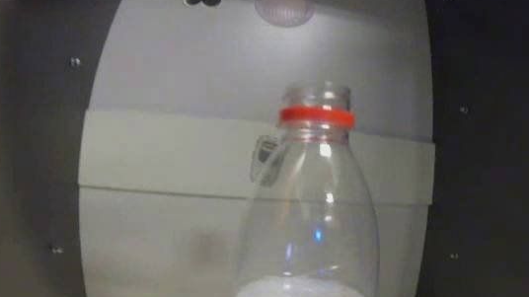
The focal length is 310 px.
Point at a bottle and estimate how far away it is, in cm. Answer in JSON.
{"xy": [307, 261], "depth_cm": 11.3}
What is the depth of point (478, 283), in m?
0.25
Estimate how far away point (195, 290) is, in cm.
27.0
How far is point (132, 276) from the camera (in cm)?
25.5
